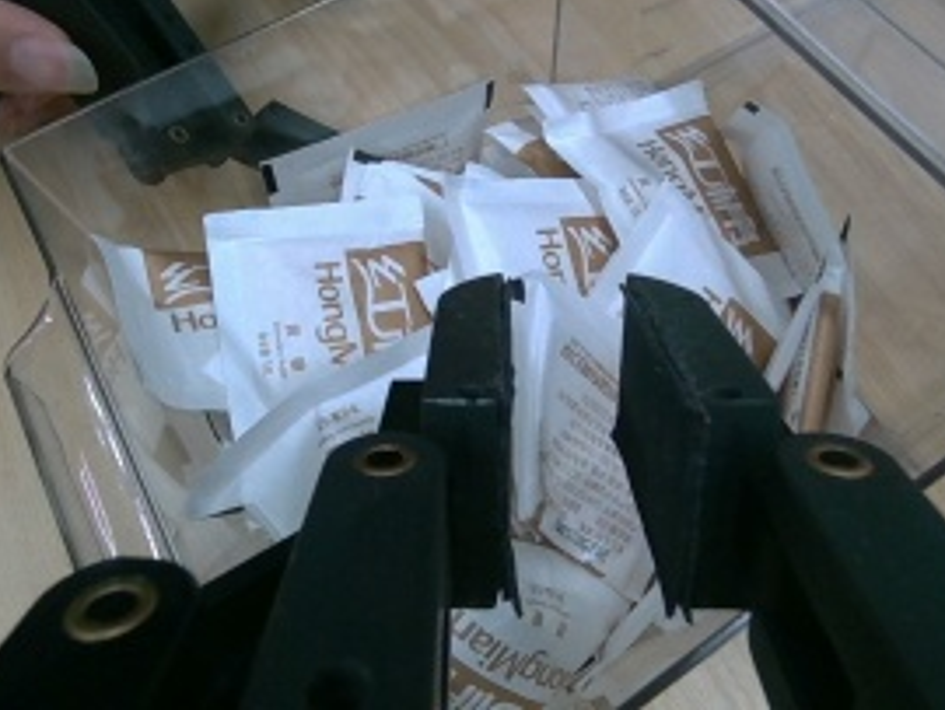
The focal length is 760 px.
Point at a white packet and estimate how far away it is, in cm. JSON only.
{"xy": [316, 264], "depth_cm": 17.2}
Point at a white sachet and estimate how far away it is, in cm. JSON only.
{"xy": [159, 281], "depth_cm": 17.7}
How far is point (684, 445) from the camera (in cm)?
7.6
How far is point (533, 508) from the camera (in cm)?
13.4
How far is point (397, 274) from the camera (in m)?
0.174
